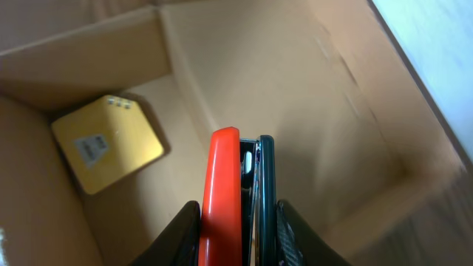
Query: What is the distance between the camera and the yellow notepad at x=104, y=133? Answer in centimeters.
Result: 23.1 cm
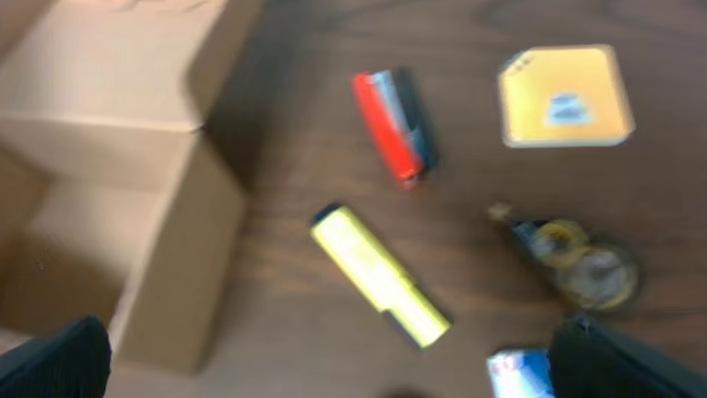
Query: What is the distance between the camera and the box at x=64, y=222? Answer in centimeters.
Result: 38.6 cm
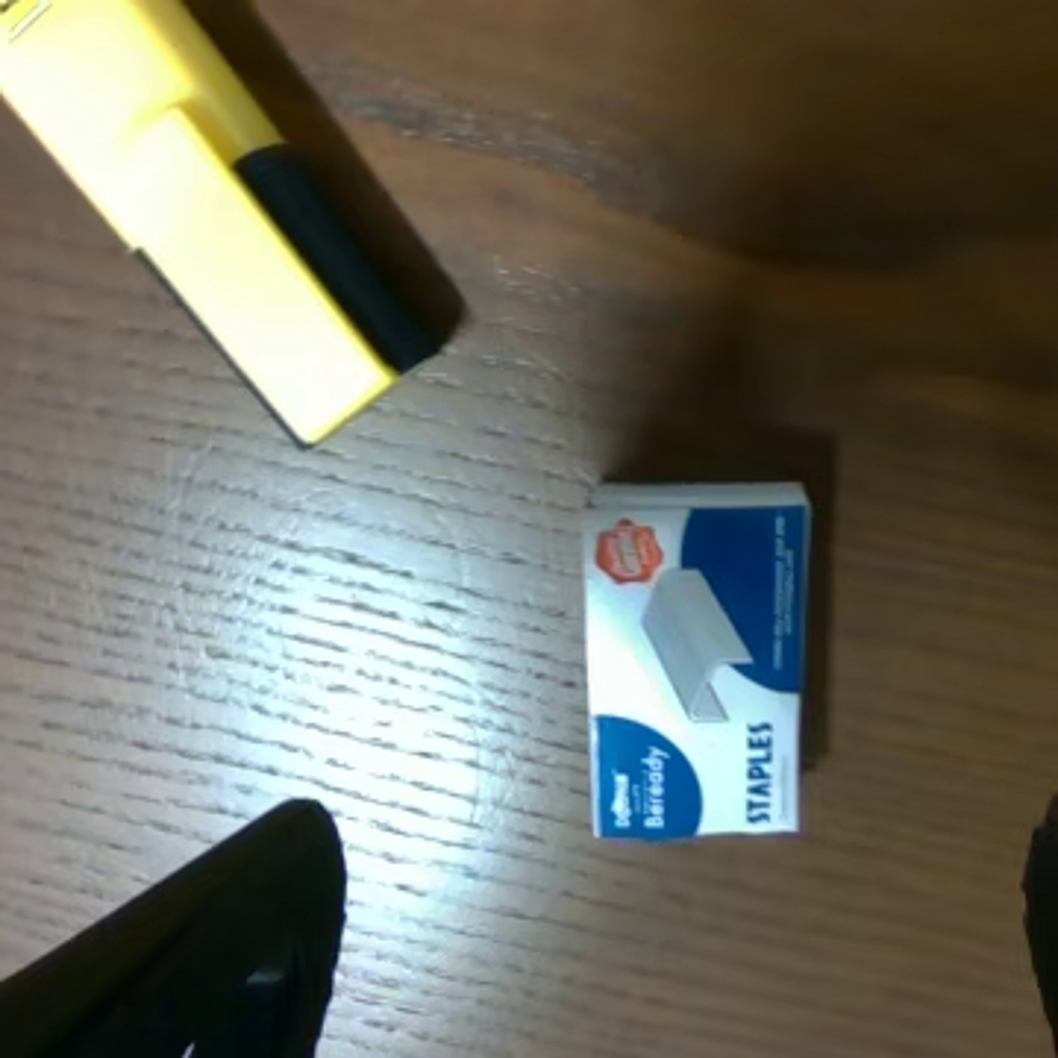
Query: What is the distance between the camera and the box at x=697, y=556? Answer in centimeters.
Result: 12.9 cm
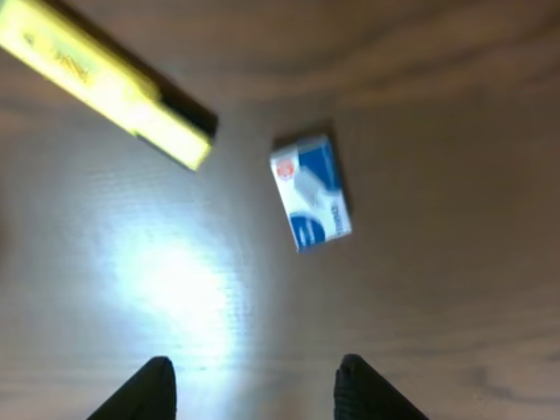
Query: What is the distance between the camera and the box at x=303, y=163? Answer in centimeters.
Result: 21.2 cm
